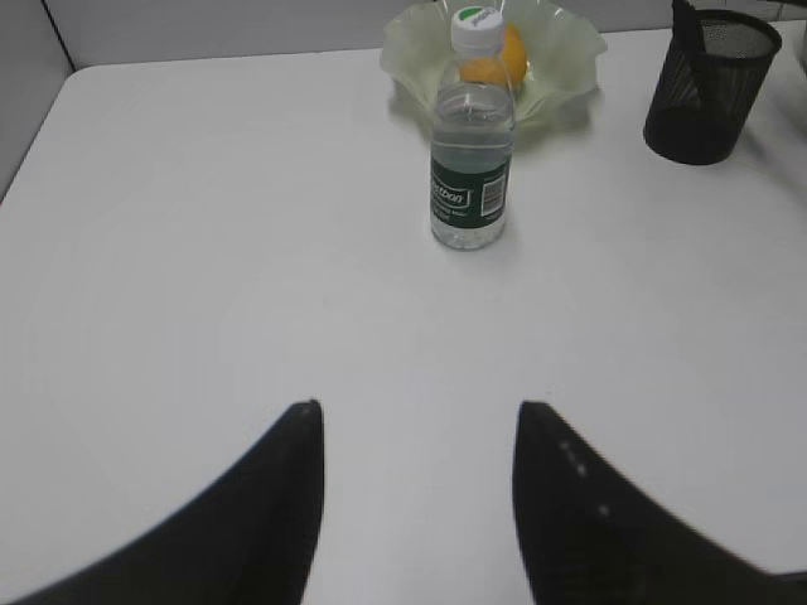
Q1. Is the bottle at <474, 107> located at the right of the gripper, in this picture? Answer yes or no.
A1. yes

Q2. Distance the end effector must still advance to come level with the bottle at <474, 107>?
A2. About 31.5 cm.

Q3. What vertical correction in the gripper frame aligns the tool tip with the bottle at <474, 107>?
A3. Up by 3.7 cm.

